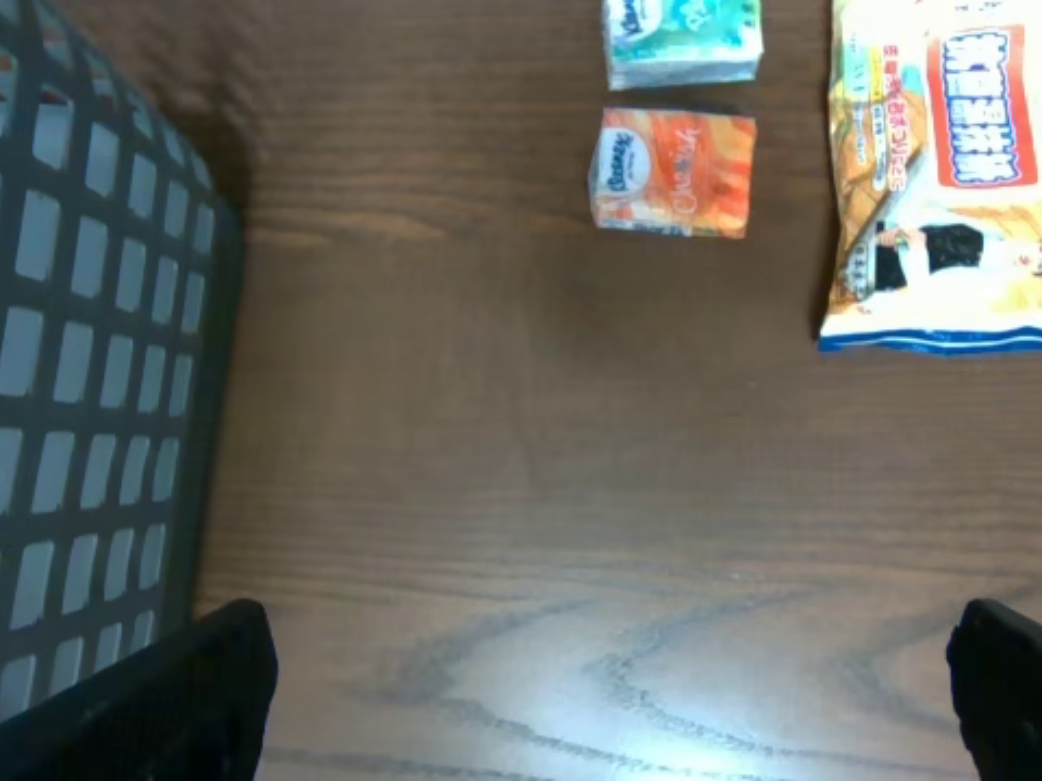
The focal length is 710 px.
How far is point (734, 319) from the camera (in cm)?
34.5
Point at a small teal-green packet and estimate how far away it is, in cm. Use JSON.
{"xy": [678, 42], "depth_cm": 33.3}
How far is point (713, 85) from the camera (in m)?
0.36
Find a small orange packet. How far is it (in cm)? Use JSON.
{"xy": [674, 155], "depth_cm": 32.8}
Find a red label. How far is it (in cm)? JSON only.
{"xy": [986, 161], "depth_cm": 31.0}
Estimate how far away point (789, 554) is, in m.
0.33
